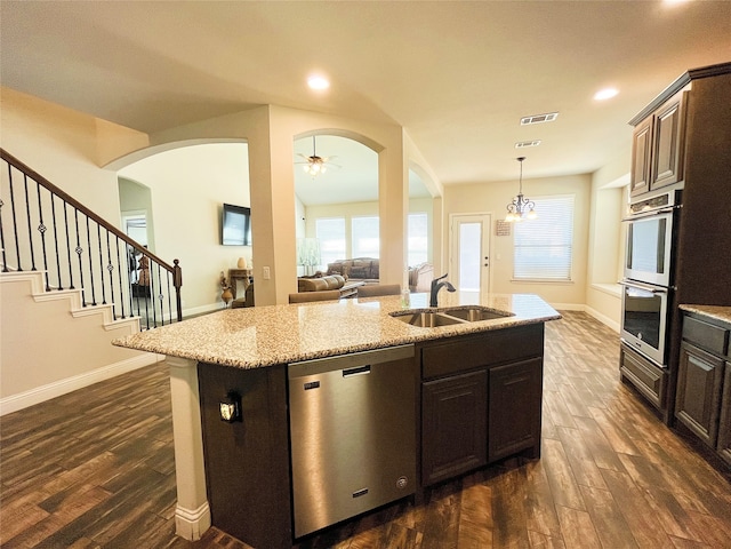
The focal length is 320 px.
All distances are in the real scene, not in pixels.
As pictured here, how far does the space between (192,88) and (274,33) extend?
1.11 meters

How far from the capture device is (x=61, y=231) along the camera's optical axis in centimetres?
382

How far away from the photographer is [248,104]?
2.98 m

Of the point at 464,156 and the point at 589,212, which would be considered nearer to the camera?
the point at 464,156

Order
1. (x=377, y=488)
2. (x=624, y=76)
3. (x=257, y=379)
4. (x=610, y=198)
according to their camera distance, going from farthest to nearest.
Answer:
(x=610, y=198)
(x=624, y=76)
(x=377, y=488)
(x=257, y=379)

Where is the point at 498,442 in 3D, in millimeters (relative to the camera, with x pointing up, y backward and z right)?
(-949, -1812, 755)

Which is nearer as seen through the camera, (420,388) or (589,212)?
(420,388)

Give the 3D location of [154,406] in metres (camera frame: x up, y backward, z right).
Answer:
(-1.11, -2.68, -1.77)

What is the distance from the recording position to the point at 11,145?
11.3 ft

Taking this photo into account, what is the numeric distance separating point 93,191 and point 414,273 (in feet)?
15.9

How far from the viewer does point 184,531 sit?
147 centimetres

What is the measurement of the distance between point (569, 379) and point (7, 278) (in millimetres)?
5021

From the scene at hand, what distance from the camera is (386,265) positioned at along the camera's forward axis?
12.1 ft

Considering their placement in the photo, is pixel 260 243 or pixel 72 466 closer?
pixel 72 466

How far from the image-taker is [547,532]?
4.76 feet

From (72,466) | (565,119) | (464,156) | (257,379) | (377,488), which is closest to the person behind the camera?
(257,379)

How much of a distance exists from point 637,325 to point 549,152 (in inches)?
119

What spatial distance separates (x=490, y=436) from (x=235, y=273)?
6.37 meters

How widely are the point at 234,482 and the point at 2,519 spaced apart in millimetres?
1232

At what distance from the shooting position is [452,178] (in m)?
6.51

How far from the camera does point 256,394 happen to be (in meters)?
1.30

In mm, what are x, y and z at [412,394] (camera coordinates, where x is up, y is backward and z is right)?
(-577, -1544, 229)

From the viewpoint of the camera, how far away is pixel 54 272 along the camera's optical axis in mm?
3822
